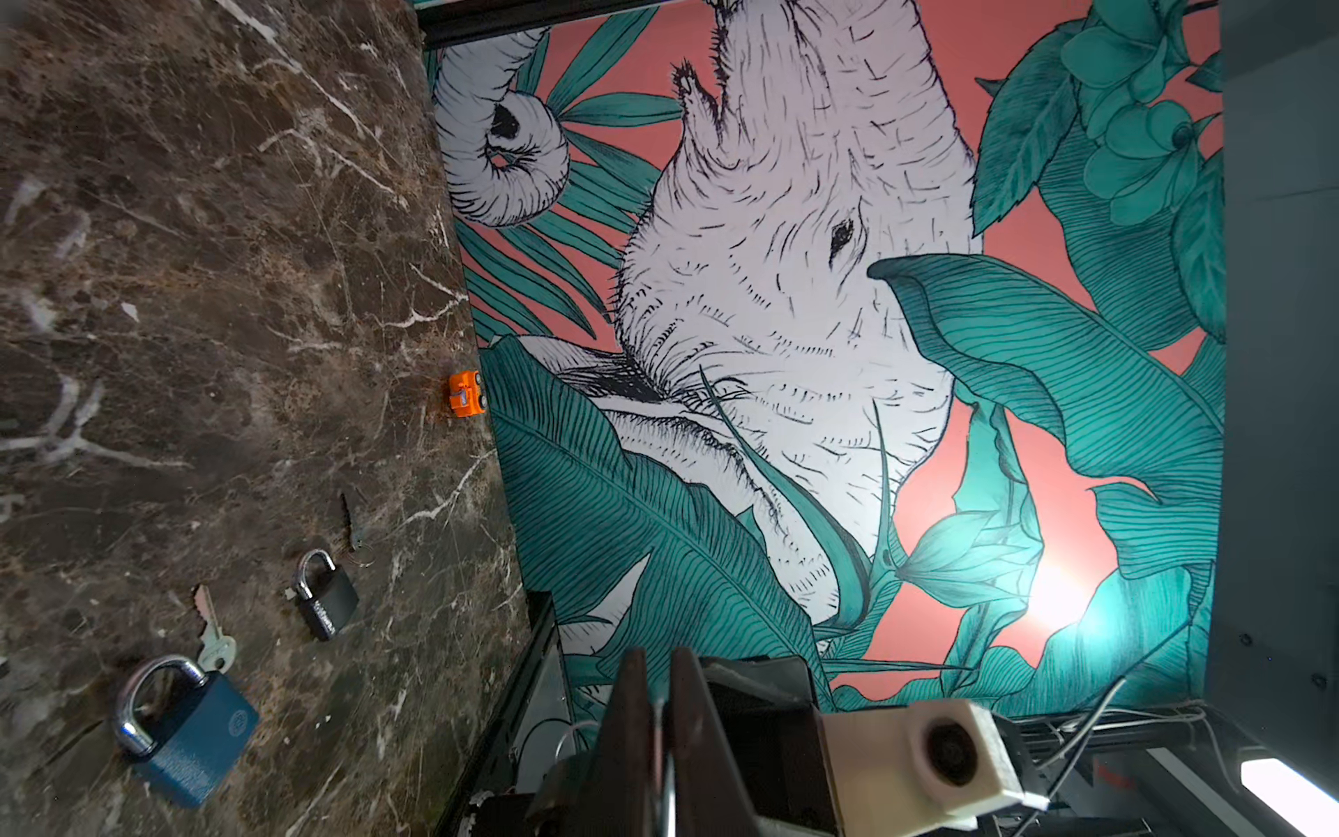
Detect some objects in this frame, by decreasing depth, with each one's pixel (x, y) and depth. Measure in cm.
- orange plastic object: [466, 397]; 47.8 cm
- black padlock: [326, 611]; 28.4 cm
- silver key: [218, 653]; 23.0 cm
- blue padlock: [199, 740]; 20.6 cm

